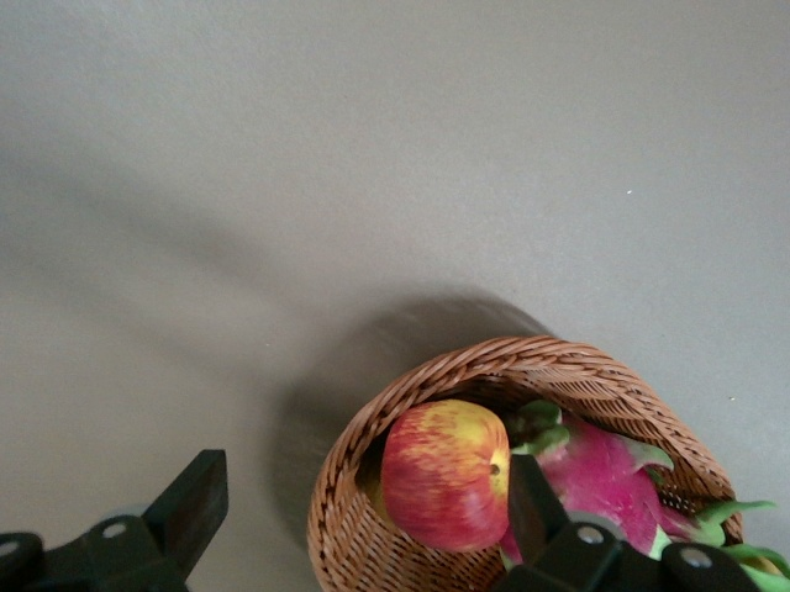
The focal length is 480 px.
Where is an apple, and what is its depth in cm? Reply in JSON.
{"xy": [446, 463], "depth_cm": 22.0}
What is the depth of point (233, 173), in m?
0.27
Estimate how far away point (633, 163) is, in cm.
31.7
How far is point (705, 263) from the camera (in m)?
0.35
